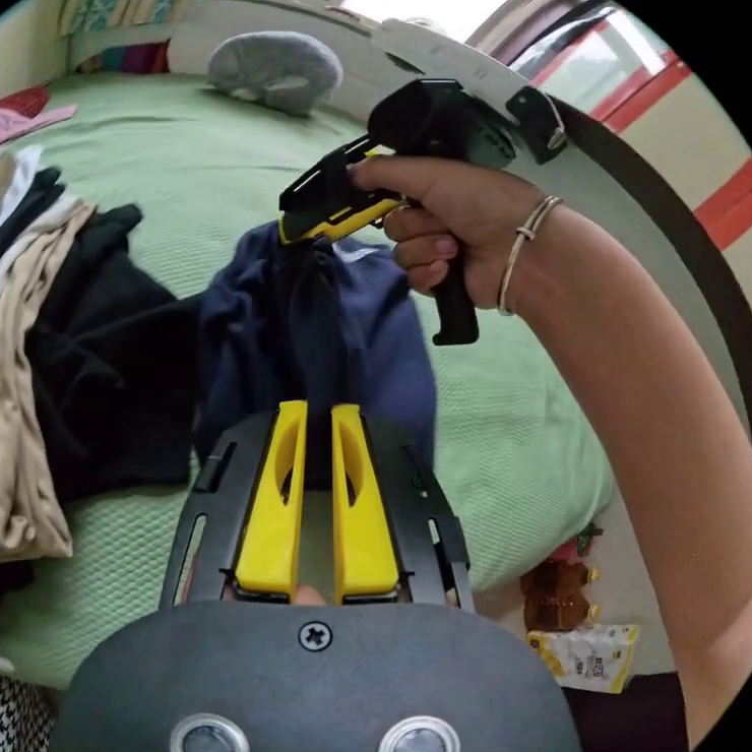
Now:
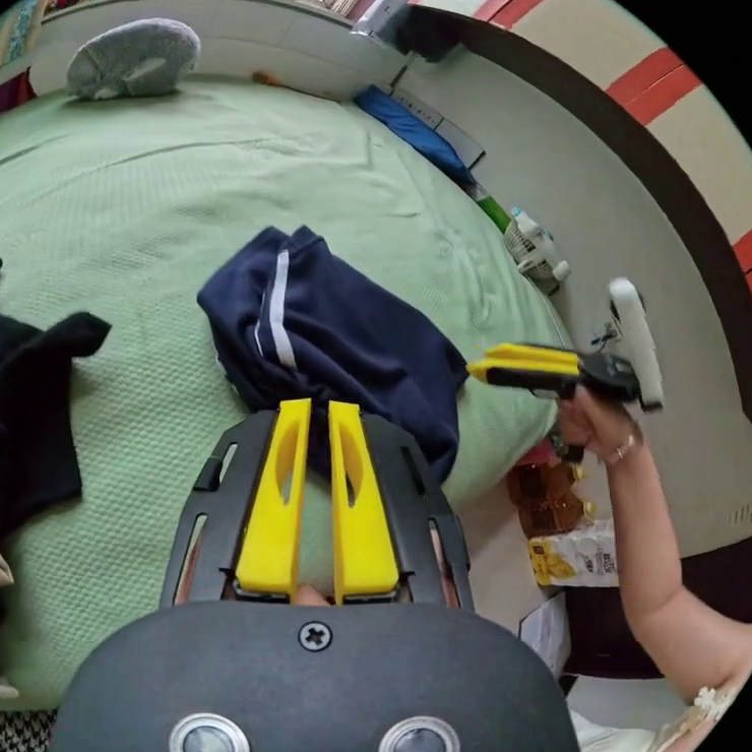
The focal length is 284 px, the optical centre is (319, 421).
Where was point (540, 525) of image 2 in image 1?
[542, 619]
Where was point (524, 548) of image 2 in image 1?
[521, 639]
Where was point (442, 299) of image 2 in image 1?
[528, 386]
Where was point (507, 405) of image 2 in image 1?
[560, 496]
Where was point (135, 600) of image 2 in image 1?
hidden
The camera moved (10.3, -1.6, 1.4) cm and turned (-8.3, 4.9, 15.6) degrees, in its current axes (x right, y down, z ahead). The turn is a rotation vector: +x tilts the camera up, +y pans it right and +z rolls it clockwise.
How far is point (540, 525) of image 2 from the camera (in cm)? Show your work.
Same point in image 1: (542, 619)
Lens distortion: too large to triangulate
Depth ≈ 117.2 cm
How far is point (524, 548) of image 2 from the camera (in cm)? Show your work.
Same point in image 1: (521, 639)
Lens distortion: too large to triangulate
Depth ≈ 122.0 cm
